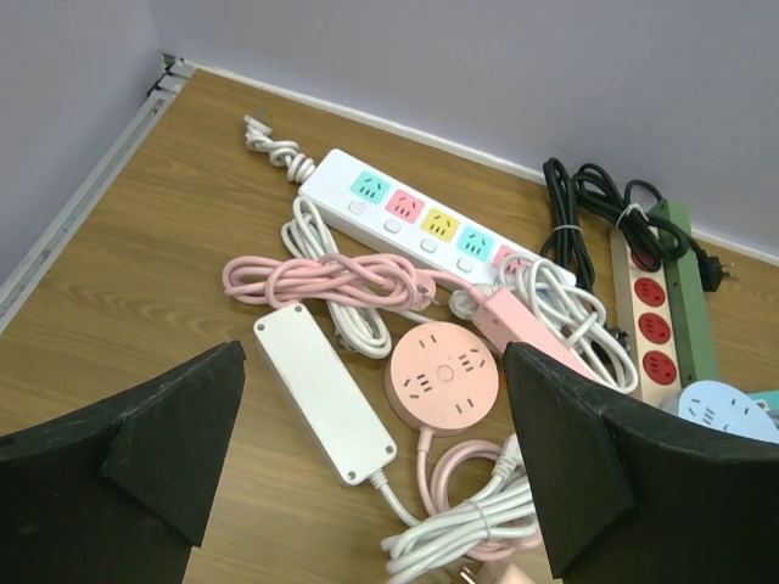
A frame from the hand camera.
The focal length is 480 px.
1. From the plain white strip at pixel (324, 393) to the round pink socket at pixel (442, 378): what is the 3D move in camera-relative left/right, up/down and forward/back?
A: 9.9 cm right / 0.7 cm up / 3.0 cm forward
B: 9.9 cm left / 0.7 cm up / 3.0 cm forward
A
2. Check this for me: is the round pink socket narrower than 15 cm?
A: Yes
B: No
A
